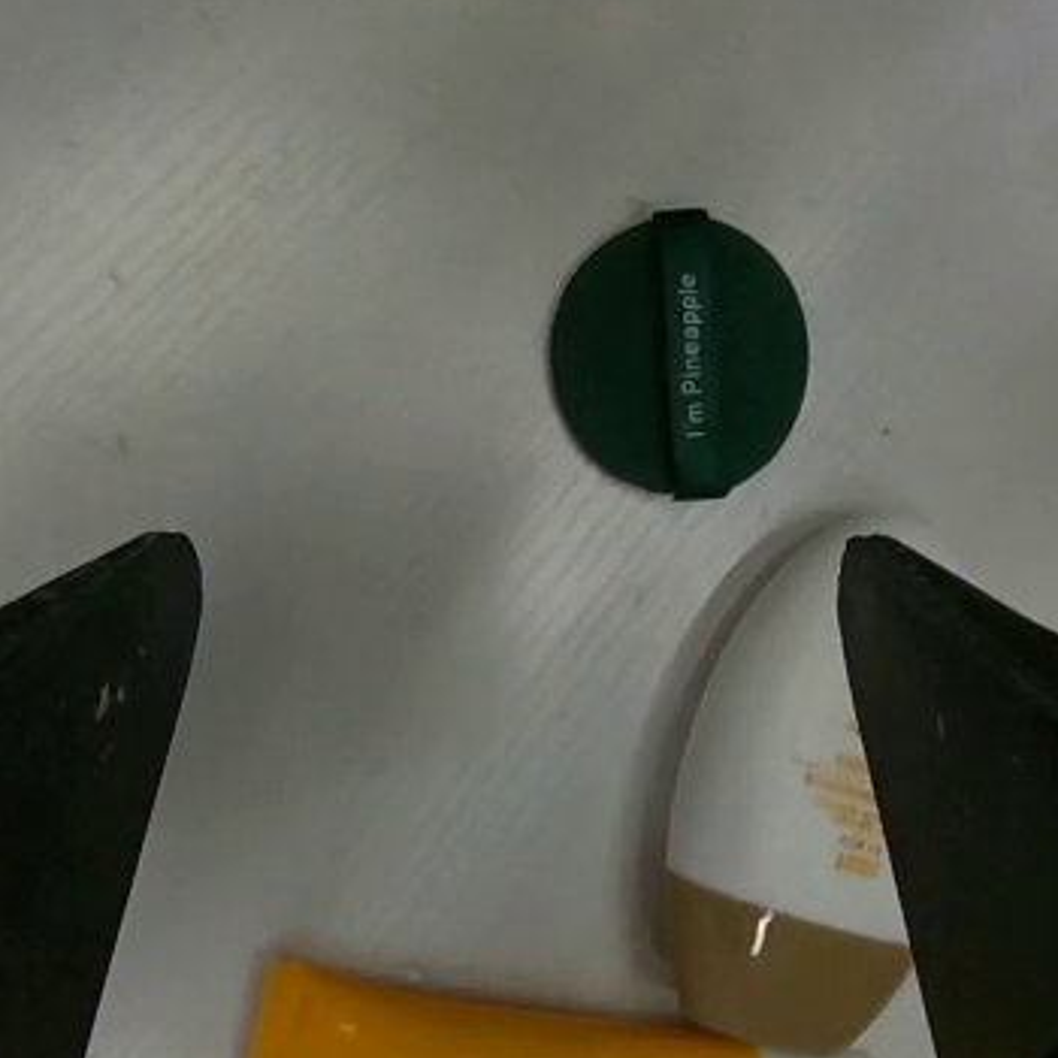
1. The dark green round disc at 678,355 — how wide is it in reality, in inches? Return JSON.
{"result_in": 2.0}
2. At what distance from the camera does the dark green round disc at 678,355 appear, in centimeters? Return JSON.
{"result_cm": 21.3}
